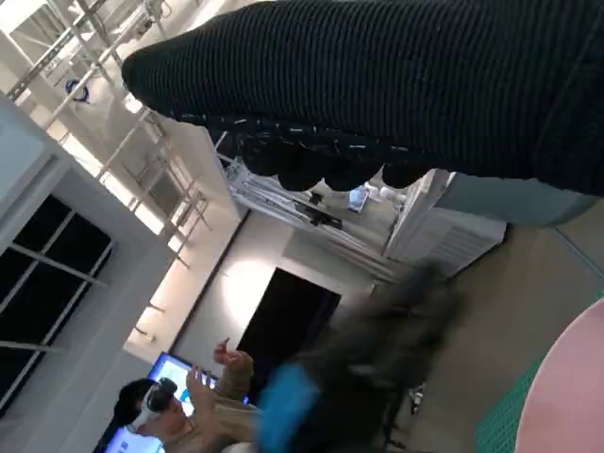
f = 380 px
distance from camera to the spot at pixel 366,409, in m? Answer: about 0.165 m
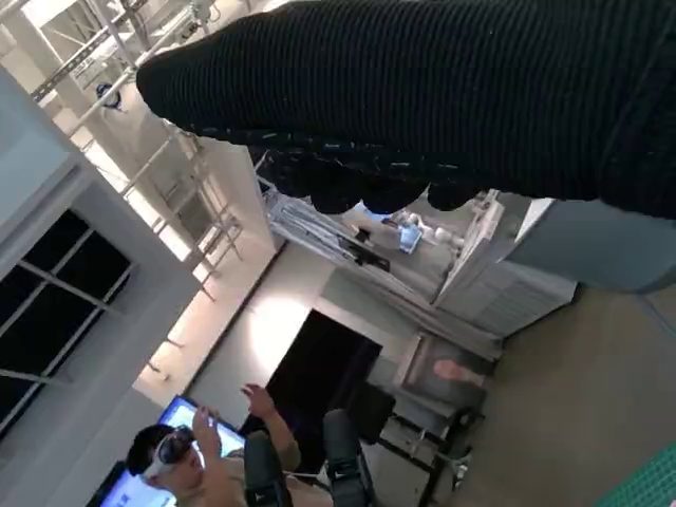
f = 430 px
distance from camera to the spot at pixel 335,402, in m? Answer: about 3.655 m
